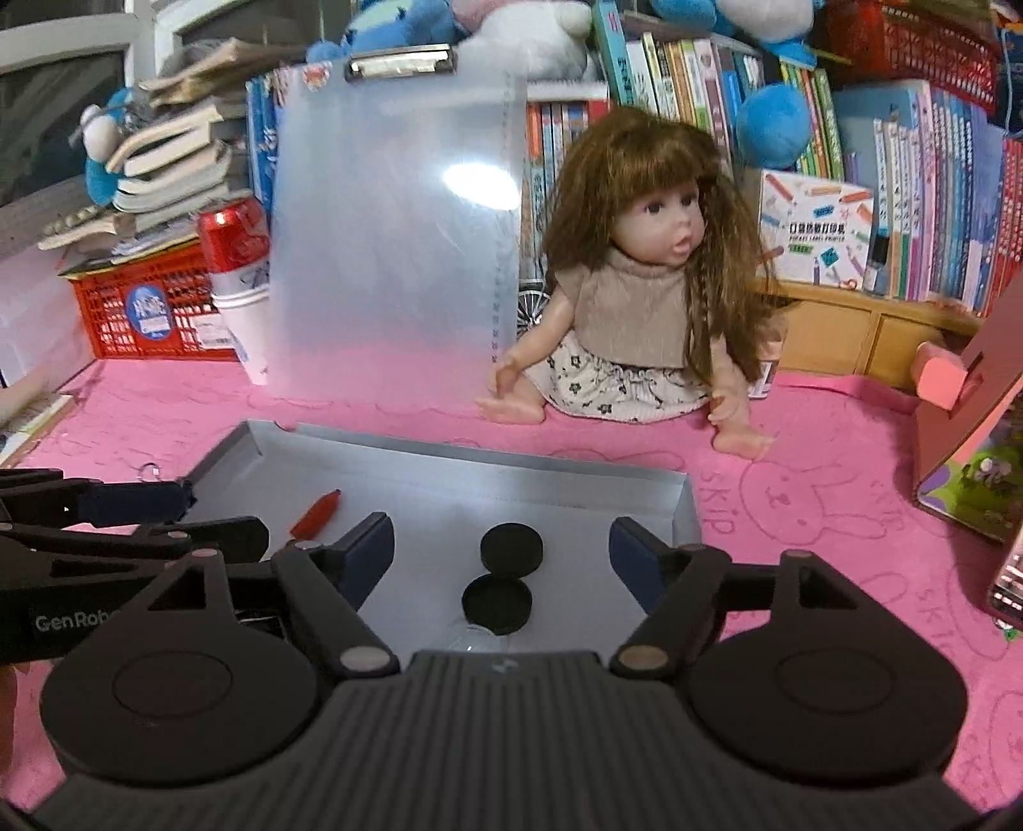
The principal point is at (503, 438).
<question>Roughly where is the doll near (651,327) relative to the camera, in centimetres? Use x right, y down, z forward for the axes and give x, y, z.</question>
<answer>[10.6, -5.8, 33.1]</answer>
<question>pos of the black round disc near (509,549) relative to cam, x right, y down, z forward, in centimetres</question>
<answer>[0.2, 7.5, 24.5]</answer>
